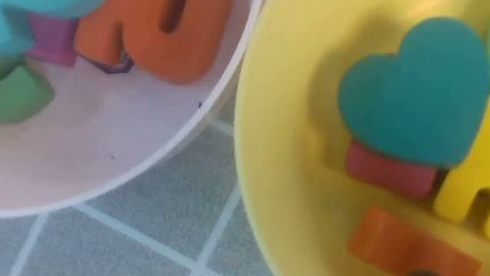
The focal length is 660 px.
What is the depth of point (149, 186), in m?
0.193
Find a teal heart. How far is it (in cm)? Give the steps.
Pixel: (412, 104)
Endpoints: (392, 157), (439, 18)
Size in pixels = √((439 - 392)² + (157 - 18)²) = 147 px
Physical size ≈ 3.4 cm
Distance = focal length · physical size / size in pixels = 660 · 3.4 / 147 = 15.3 cm
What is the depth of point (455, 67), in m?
0.157
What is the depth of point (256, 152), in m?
0.148
